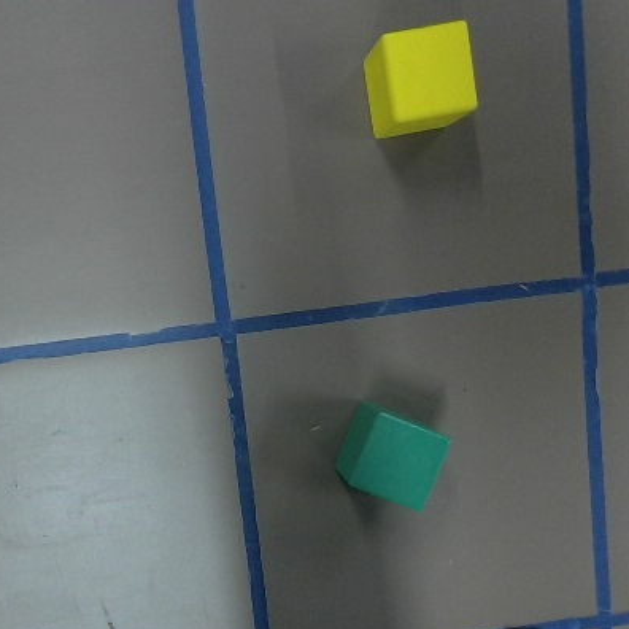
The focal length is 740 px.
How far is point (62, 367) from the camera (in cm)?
47.5
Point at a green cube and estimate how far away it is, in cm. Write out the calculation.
Pixel: (393, 455)
Edge pixels: (374, 496), (407, 420)
Apparent size = sqrt((407 - 374)**2 + (496 - 420)**2) = 83 px
Real size ~ 4.9 cm
Distance from the camera = focal length * real size / apparent size = 740 * 4.9 / 83 = 43.7 cm
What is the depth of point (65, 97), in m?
0.446
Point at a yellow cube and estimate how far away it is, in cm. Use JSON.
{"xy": [423, 78], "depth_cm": 41.5}
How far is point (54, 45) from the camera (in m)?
0.440
